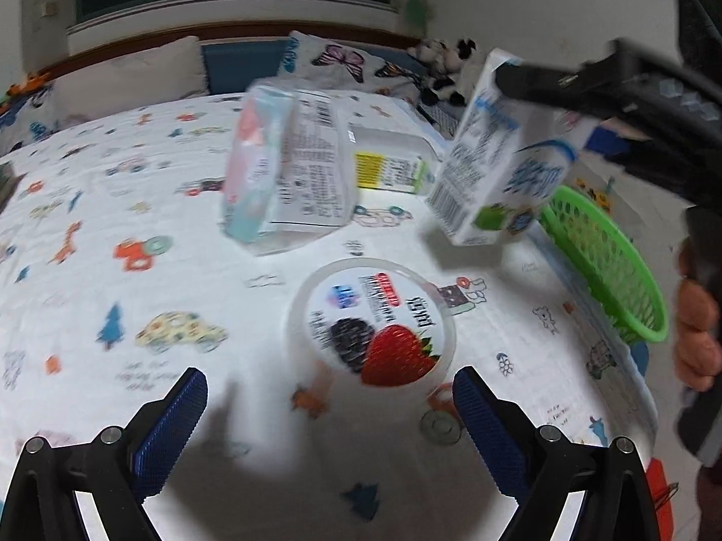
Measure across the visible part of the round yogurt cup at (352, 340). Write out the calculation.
Actual size ≈ 9.1 cm
Endpoints: (287, 340), (455, 340)
Size in the image = 455 - 287 = 168 px
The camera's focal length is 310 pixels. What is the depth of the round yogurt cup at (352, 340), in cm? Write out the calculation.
Depth = focal length · actual size / size in the image = 310 · 9.1 / 168 = 16.8 cm
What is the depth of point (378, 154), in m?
0.24
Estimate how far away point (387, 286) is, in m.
0.17
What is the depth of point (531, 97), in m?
0.09
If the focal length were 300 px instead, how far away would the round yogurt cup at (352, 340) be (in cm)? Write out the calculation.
Depth = focal length · actual size / size in the image = 300 · 9.1 / 168 = 16.2 cm
